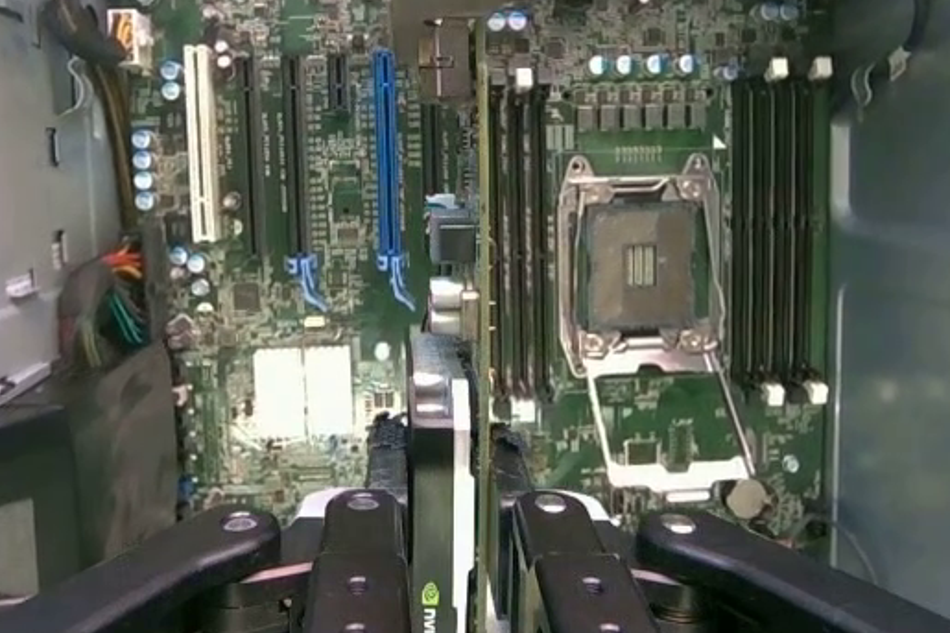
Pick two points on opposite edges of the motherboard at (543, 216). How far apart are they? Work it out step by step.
Real span ~ 31.5 cm
Opposite edges: (144, 216), (825, 216)
Apparent span = 825 - 144 = 681 px
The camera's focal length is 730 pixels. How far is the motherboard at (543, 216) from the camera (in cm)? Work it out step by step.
Distance from the camera = focal length * real span / apparent span = 730 * 31.5 / 681 = 33.8 cm
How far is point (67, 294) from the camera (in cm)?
26.8
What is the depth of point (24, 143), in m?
0.25
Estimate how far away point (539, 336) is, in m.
0.34
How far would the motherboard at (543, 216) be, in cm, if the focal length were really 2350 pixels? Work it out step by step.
Distance from the camera = focal length * real span / apparent span = 2350 * 31.5 / 681 = 108.7 cm
